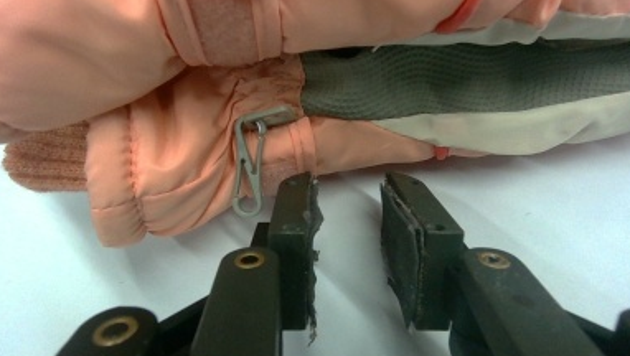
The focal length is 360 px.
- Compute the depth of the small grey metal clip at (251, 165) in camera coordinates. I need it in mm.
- 107 mm or so.
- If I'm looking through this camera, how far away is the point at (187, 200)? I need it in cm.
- Approximately 10.2 cm.
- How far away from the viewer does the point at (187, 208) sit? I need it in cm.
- Around 10.4 cm.
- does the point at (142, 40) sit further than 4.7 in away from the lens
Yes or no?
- No
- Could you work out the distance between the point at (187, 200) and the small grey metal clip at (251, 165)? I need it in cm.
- 2.1 cm or so.
